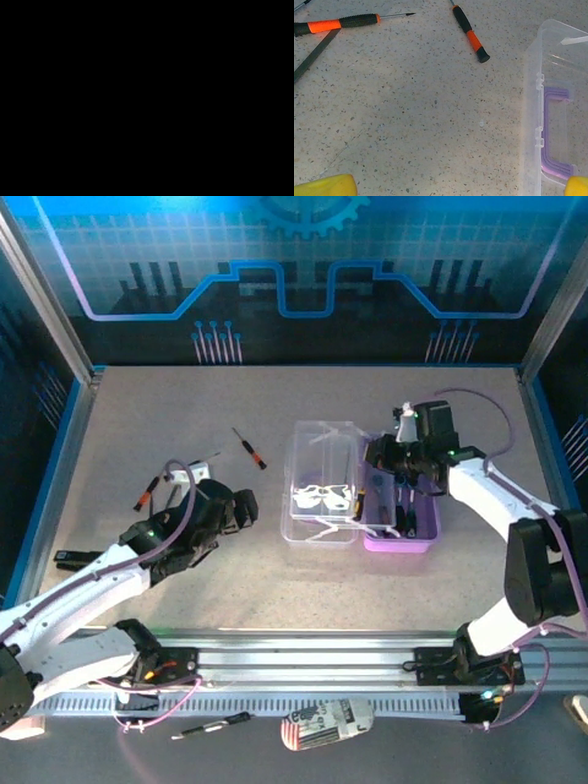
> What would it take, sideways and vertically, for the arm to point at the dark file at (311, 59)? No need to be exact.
Left by 16 centimeters, up by 2 centimeters
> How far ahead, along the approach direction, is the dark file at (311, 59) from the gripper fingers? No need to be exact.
16 centimeters
